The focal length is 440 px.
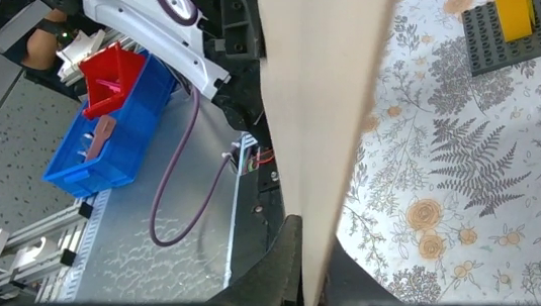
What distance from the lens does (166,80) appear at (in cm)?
101.6

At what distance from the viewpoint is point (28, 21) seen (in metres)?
0.864

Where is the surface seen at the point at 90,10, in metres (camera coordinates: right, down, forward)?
(-0.222, -0.177, 0.569)

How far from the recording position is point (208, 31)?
1.557 ft

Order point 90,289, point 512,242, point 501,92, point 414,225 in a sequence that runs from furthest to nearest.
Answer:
point 90,289
point 501,92
point 414,225
point 512,242

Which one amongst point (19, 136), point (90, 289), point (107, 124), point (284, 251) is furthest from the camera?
point (19, 136)

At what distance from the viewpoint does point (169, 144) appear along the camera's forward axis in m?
0.896

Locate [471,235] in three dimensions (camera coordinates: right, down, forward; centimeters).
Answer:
(20.8, 8.5, 43.1)

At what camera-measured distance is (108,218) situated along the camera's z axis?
0.861 m

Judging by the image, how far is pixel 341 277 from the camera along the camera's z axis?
0.087 meters

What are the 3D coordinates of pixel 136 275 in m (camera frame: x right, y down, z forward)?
(-0.213, 0.196, 0.712)

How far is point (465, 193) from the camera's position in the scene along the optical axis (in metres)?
0.464

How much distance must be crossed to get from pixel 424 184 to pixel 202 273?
0.331m

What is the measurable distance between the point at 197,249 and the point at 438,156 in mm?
372

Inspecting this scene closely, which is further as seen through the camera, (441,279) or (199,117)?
(199,117)

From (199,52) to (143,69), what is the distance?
454mm

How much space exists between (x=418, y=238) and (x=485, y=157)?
12.2 cm

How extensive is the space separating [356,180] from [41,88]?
8.082ft

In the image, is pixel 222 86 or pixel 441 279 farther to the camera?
pixel 222 86

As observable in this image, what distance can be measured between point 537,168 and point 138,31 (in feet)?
1.627

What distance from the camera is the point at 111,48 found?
37.90 inches

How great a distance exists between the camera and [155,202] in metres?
0.715

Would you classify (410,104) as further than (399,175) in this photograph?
Yes
